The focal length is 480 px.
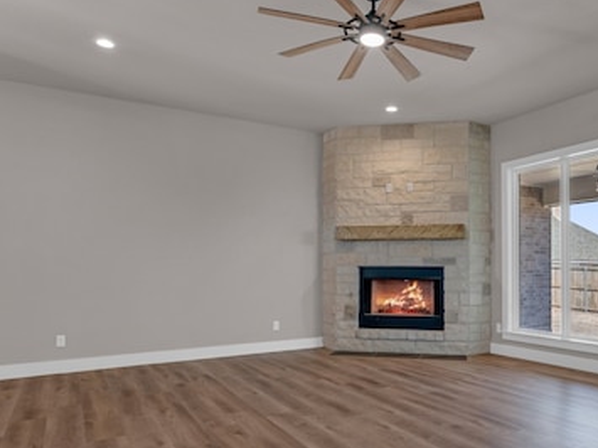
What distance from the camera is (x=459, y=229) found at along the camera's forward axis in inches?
227

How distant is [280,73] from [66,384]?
3.66m

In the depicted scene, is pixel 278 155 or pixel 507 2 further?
pixel 278 155

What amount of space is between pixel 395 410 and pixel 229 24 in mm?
3280

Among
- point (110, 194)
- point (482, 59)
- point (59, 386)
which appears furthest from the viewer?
point (110, 194)

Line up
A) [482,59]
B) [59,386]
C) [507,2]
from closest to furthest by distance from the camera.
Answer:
[507,2], [482,59], [59,386]

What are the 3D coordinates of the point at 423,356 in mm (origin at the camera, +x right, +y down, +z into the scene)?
(1567, 1657, 5669)

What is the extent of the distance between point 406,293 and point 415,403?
2.57 m

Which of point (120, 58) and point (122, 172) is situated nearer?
point (120, 58)

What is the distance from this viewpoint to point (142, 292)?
5963 millimetres

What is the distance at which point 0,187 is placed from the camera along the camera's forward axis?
18.3ft

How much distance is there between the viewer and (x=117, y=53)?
15.6 feet

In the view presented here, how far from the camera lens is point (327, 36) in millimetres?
4085

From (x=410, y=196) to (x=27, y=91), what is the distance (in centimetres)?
431

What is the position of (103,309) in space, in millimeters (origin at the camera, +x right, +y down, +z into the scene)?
(-2117, 981, 5795)

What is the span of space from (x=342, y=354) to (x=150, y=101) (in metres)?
3.76

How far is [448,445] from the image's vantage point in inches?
109

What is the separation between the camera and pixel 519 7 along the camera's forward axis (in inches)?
131

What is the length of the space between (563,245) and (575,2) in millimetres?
2834

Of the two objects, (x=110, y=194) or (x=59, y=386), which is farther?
(x=110, y=194)

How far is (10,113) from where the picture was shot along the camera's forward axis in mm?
5677

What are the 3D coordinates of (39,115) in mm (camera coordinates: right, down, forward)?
(-2632, -1102, 5771)

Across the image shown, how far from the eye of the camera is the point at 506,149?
5826 millimetres
